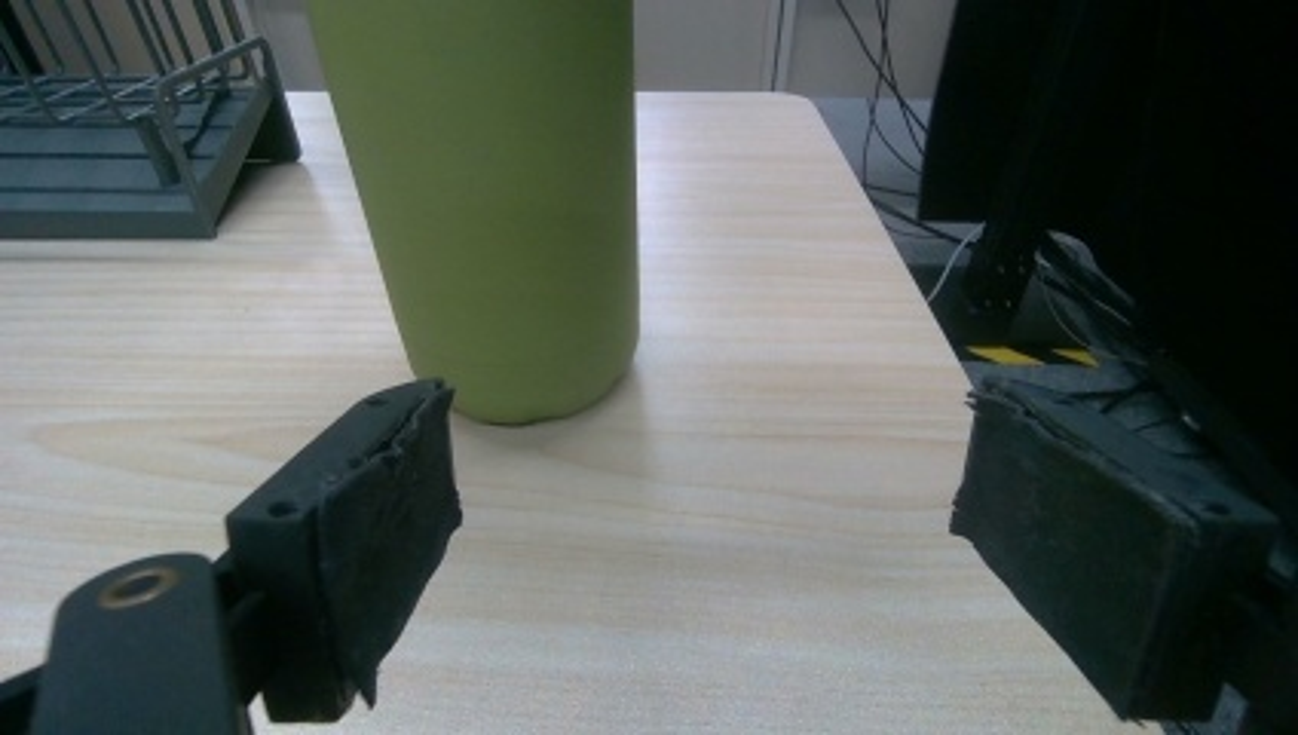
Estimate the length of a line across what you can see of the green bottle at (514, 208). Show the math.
Actual size ≈ 6.5 cm
Edge pixels: (366, 212), (636, 206)
Apparent size = sqrt((636 - 366)^2 + (212 - 206)^2) = 270 px
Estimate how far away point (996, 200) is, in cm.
128.2
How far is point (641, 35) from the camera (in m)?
1.458
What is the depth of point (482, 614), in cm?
14.4
